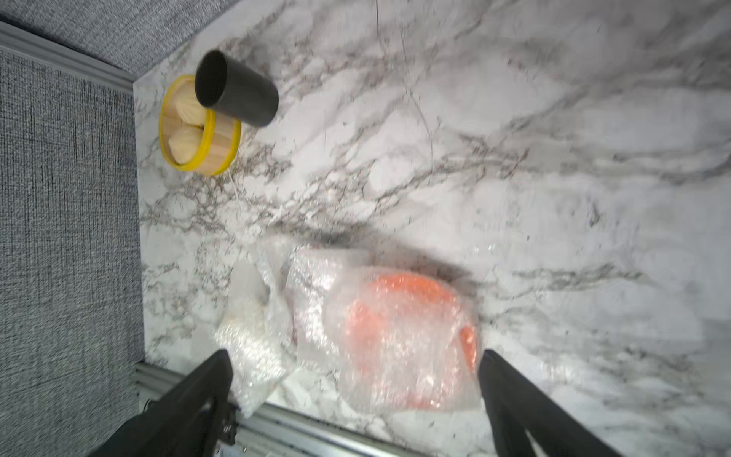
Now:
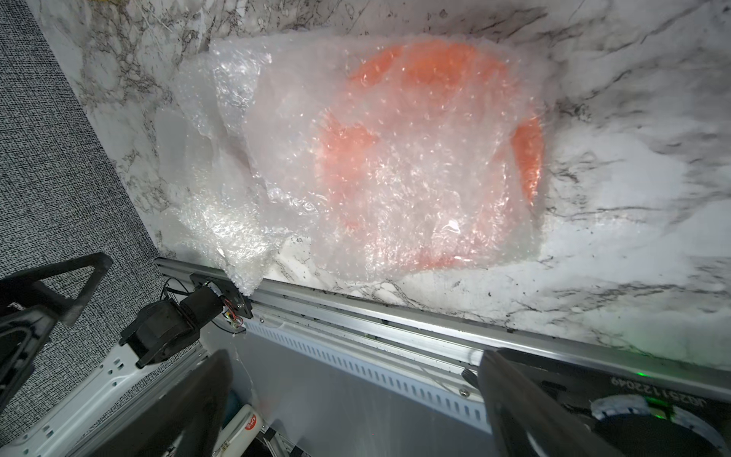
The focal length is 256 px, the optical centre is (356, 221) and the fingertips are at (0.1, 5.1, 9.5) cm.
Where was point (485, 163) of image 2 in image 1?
[446, 345]
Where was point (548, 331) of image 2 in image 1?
out of view
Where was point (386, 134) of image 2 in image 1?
[392, 318]
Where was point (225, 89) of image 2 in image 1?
[299, 268]
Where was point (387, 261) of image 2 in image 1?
[385, 399]
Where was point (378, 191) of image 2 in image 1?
[387, 351]
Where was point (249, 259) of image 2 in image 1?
[265, 381]
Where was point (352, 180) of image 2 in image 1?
[369, 340]
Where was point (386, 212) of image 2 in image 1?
[390, 364]
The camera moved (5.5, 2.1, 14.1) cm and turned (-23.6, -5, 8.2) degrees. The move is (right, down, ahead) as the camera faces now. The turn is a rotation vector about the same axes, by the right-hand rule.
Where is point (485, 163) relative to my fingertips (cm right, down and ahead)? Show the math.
Same point in image 1: (446, 345)
Lens distortion: small, but non-square pixels can throw off triangulation
Estimated depth ≈ 14.8 cm
Right of the camera ≈ 7.5 cm
Down from the camera ≈ -3.2 cm
Offset = (right, down, depth) - fingertips = (7.5, -3.2, 14.8) - (0.1, 5.1, 9.5) = (7.4, -8.3, 5.3) cm
Would the fingertips close on that exact spot? no
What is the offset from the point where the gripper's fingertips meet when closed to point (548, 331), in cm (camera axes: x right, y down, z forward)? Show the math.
Same point in image 1: out of view, so can't triangulate
Estimated depth ≈ 20.5 cm
Right of the camera ≈ 15.5 cm
Down from the camera ≈ 8.2 cm
Offset = (right, down, depth) - fingertips = (15.5, 8.2, 20.5) - (0.1, 5.1, 9.5) = (15.4, 3.1, 11.0) cm
Would the fingertips close on that exact spot? no
